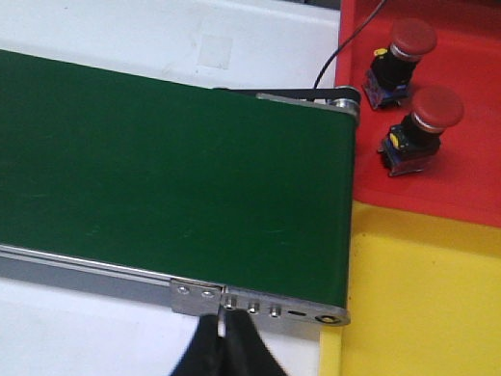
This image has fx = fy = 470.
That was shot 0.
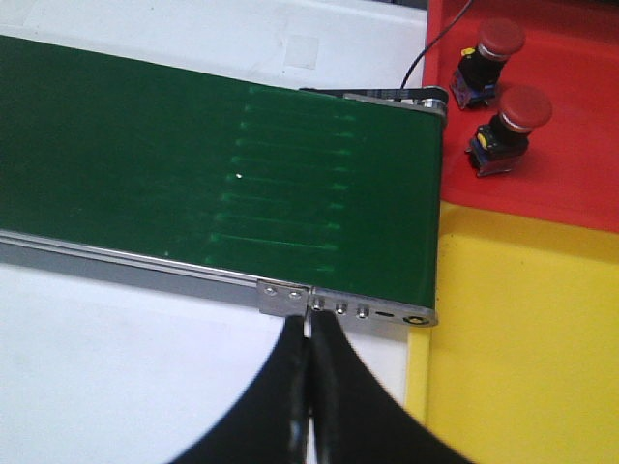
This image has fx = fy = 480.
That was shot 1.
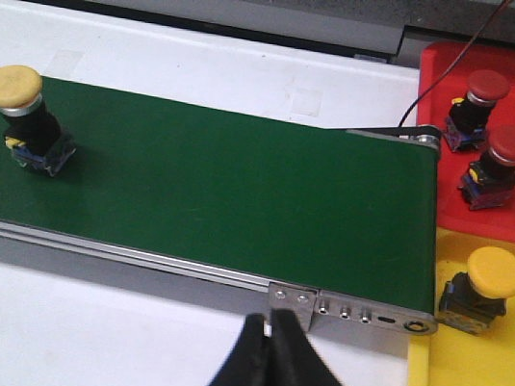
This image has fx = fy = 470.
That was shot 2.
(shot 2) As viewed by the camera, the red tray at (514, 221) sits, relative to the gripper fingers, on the right.
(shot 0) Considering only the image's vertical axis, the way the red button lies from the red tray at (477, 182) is up.
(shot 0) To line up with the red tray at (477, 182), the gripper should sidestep right.
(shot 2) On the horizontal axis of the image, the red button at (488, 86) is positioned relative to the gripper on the right.
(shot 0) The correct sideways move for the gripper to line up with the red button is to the right.
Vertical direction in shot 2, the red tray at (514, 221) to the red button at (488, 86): up.
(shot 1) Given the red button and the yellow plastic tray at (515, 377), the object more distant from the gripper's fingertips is the red button.
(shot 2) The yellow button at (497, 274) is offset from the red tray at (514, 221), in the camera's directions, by 7.2cm to the left, 3.4cm down and 11.7cm back.
